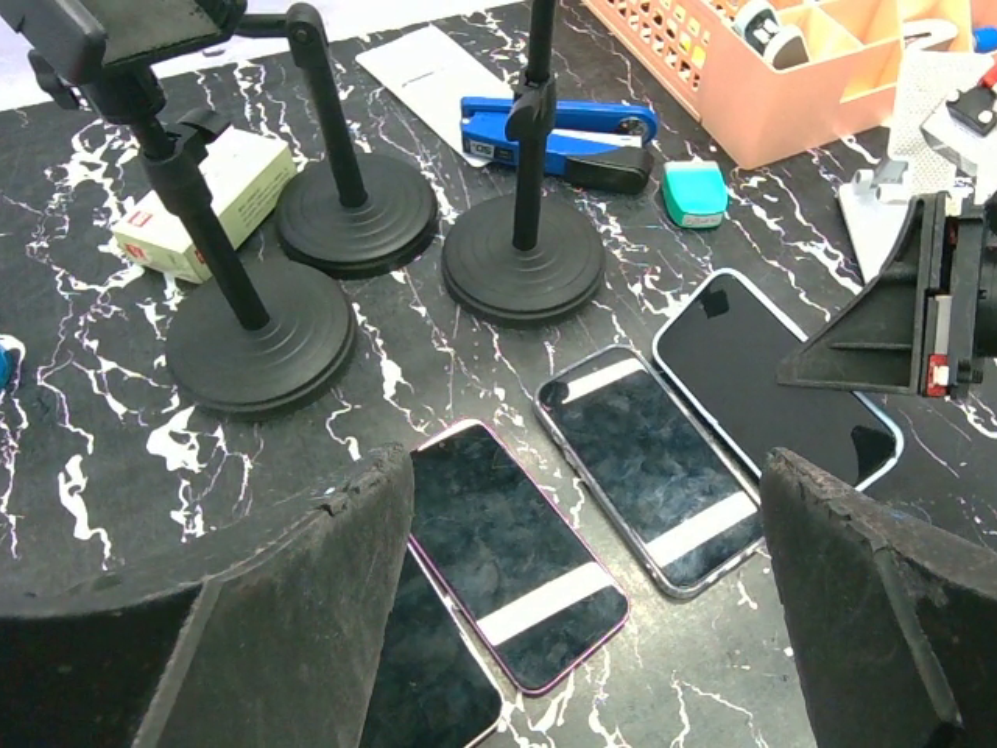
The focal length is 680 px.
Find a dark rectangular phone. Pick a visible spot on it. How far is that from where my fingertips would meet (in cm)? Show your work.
Where the fingertips would meet: at (584, 461), depth ≈ 14.9 cm
Dark rectangular phone: at (725, 343), depth ≈ 43.7 cm
Forward = object depth − fingertip depth = 43.7 − 14.9 = 28.8 cm
Right of the fingertips ≈ 8.6 cm
Down from the fingertips ≈ -4.2 cm
Straight-line distance = √(forward² + right² + down²) = √(28.8² + 8.6² + (-4.2)²) = 30.3 cm
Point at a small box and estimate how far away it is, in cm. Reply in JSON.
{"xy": [246, 167], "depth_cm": 45.1}
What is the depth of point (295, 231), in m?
0.450
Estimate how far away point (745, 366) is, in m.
0.428
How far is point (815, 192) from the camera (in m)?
0.535
